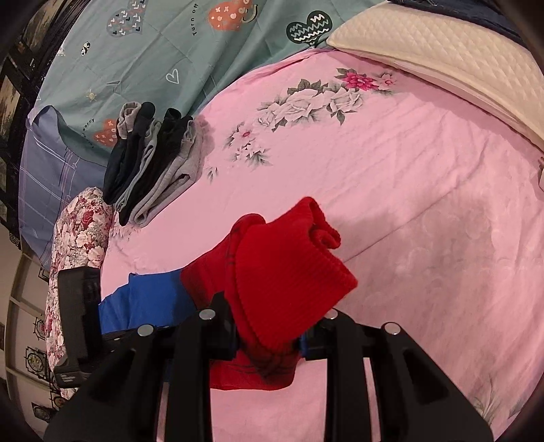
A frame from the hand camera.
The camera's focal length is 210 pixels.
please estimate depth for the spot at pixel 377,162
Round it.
22 centimetres
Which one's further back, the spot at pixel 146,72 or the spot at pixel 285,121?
The spot at pixel 146,72
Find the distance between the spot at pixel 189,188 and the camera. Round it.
42 centimetres
